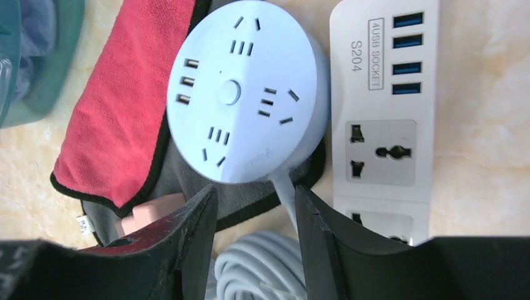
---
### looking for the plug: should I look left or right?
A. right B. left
A

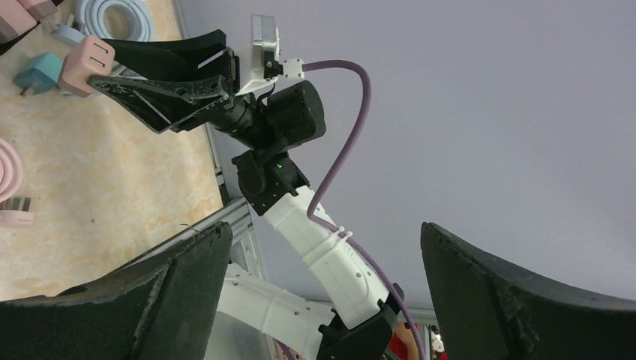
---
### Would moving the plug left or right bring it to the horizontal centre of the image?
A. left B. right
B

